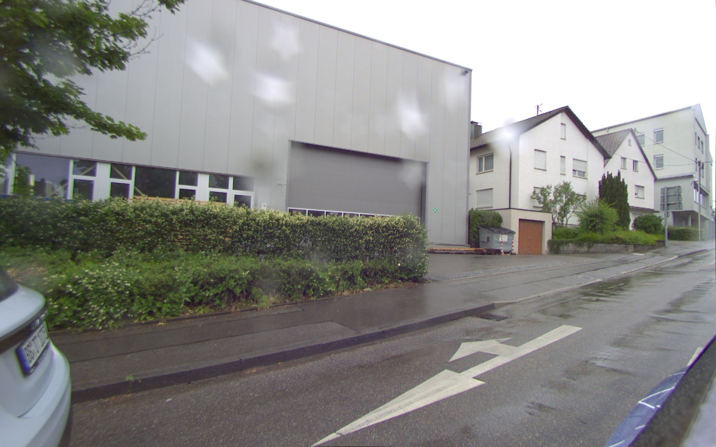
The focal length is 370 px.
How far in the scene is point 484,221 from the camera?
2265 centimetres

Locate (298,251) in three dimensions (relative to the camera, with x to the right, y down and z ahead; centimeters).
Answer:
(-117, 66, 796)

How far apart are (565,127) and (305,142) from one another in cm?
2228

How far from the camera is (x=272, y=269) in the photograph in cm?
683

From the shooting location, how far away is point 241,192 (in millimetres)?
16769

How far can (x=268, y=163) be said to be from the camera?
17.2 metres

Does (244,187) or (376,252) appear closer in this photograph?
(376,252)

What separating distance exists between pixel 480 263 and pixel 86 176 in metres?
15.4

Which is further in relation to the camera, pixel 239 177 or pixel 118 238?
pixel 239 177

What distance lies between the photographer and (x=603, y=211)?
22569mm

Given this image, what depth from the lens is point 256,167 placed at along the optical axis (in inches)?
669

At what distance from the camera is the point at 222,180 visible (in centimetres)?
1640

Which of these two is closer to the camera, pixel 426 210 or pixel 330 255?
pixel 330 255

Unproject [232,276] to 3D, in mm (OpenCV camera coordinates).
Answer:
(-2044, 939, 6244)

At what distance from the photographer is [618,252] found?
19.7 meters

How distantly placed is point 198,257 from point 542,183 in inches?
1055

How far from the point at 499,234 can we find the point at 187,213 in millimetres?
18290

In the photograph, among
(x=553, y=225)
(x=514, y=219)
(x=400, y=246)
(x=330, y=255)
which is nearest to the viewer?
(x=330, y=255)

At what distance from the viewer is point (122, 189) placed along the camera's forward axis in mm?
17674

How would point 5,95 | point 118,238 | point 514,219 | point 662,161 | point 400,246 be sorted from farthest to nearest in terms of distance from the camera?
point 662,161
point 514,219
point 400,246
point 118,238
point 5,95

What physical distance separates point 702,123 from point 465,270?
5878 centimetres

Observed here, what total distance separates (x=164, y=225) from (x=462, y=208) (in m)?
18.1

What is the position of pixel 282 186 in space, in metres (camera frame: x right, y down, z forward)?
(-3.36, -1.50, 17.47)
